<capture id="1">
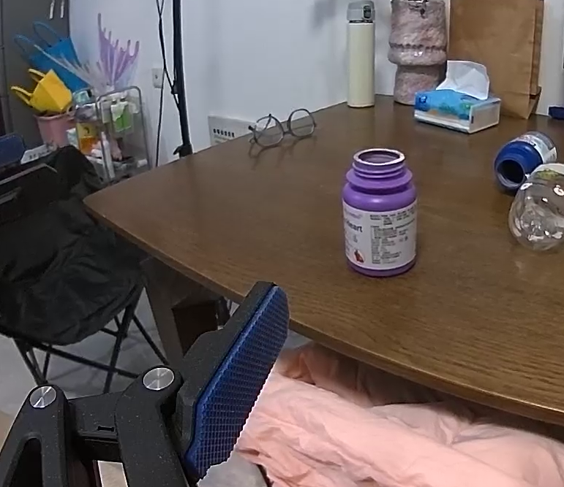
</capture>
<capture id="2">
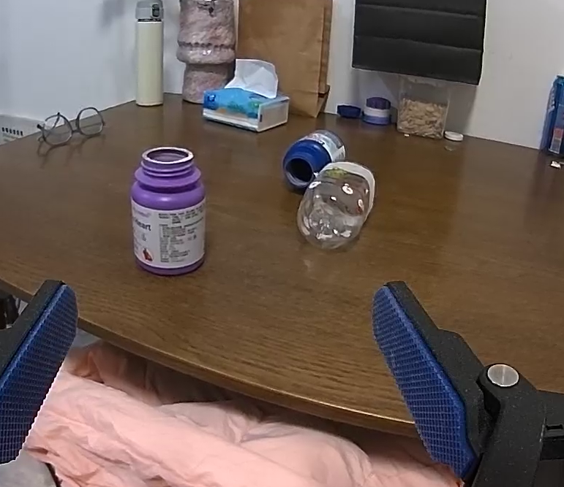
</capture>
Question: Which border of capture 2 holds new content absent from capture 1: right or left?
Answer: Right.

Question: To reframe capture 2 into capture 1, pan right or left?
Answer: Left.

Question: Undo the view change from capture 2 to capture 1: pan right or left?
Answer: Right.

